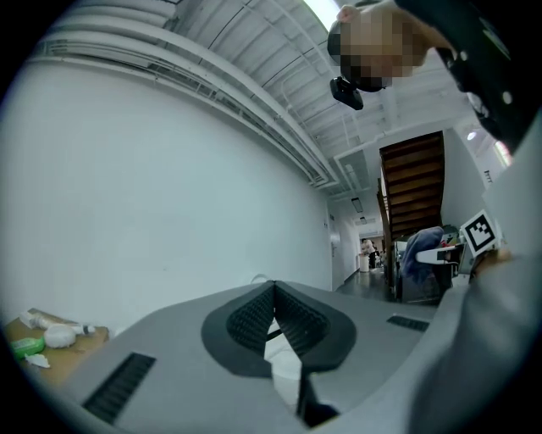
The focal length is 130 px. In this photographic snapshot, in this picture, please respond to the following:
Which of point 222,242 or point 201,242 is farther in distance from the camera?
point 222,242

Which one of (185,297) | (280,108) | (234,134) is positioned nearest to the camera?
(185,297)

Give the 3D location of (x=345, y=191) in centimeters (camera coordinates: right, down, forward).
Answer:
(183.4, -62.7, 287.2)

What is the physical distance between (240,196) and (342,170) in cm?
183.9

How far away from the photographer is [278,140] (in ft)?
5.41

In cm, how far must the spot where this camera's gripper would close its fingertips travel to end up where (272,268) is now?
123.5

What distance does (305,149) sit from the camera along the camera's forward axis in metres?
1.62

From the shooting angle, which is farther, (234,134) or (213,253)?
(234,134)

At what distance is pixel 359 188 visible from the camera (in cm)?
263.6

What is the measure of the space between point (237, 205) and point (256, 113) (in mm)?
960

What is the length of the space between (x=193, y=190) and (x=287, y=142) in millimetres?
1607

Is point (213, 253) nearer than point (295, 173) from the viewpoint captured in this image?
Yes

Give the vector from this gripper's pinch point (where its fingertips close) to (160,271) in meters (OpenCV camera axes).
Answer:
(-0.668, 0.270, 0.471)

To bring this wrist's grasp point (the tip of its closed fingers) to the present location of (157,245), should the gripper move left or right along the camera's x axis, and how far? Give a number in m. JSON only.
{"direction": "left", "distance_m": 0.692}

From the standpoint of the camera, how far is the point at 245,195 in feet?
3.90

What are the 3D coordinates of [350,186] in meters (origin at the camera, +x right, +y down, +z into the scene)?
(1.718, -0.667, 2.506)

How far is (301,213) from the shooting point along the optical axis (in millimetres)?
1926

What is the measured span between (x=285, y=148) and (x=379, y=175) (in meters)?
2.06

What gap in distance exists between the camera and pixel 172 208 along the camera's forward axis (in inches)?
27.96

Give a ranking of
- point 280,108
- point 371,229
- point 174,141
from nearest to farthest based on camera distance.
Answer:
point 174,141
point 280,108
point 371,229

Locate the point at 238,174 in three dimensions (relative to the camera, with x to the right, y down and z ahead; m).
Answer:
(-0.322, -0.417, 1.175)

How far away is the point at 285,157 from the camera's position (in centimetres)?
192.2

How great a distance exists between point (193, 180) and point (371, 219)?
5.54 metres

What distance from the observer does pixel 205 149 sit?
3.121 ft

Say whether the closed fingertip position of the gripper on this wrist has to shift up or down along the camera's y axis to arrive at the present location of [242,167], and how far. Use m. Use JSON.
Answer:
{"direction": "up", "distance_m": 0.561}

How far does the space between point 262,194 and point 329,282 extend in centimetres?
223.8

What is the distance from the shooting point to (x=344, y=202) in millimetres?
3561
